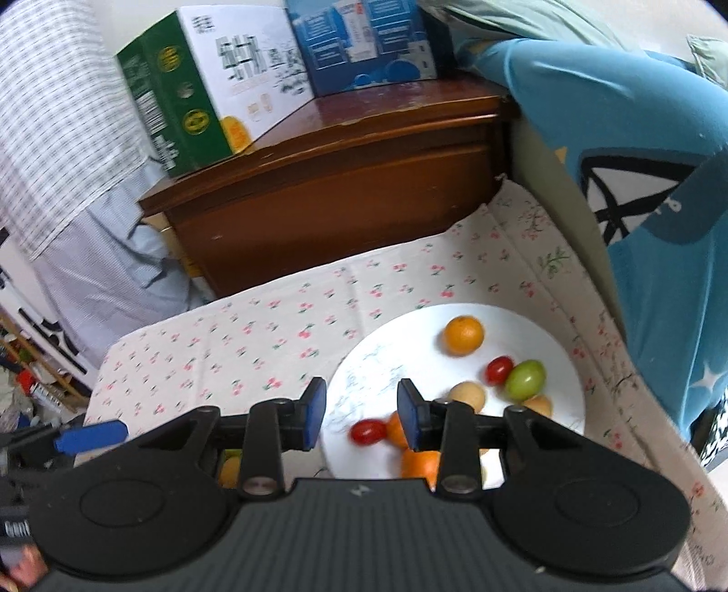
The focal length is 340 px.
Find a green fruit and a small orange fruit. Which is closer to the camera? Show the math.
Green fruit: pixel (524, 383), depth ≈ 22.4 cm
Small orange fruit: pixel (463, 334), depth ≈ 26.7 cm
Depths: 22.4 < 26.7
Closer: green fruit
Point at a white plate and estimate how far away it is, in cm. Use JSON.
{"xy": [403, 348], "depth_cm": 30.1}
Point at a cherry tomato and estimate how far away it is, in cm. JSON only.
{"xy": [365, 432], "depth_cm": 23.5}
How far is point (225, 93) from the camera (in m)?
0.313
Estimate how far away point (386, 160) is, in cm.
35.6
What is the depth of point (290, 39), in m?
0.453
